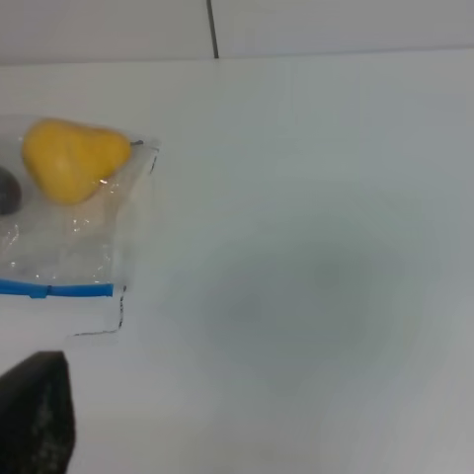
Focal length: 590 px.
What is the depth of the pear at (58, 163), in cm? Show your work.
Actual size ≈ 6.9 cm
Opposite edges: (37, 184), (96, 127)
Size in the image = √((96 - 37)² + (184 - 127)²) = 82 px
Distance from the camera = focal length × actual size / size in the image = 590 × 6.9 / 82 = 49.6 cm
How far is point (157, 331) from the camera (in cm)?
44.6
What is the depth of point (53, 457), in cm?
11.1
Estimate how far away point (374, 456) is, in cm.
36.9
